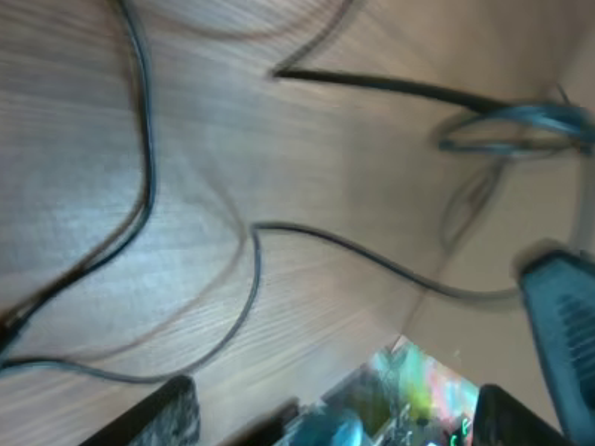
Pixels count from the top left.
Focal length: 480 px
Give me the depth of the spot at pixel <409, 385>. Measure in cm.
~254.1 cm
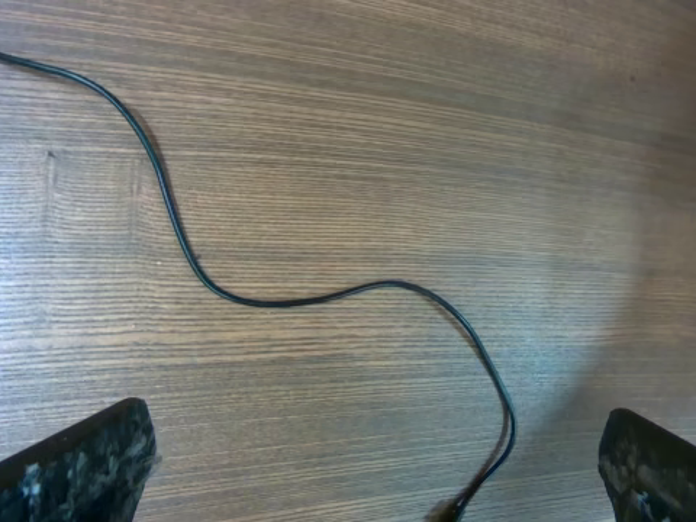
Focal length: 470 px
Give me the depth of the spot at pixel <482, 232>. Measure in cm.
~29.6 cm
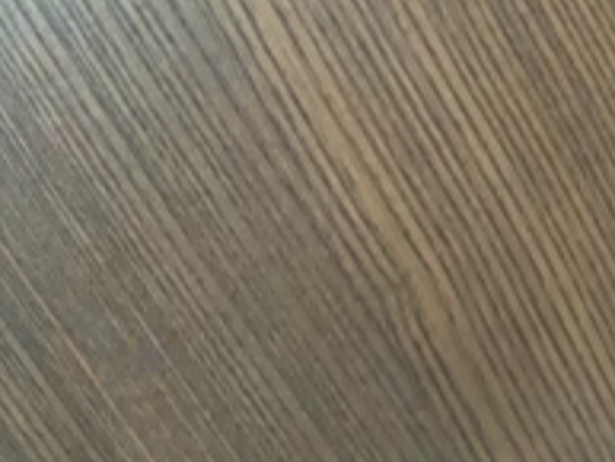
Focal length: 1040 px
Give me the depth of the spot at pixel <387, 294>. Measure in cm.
~21.9 cm
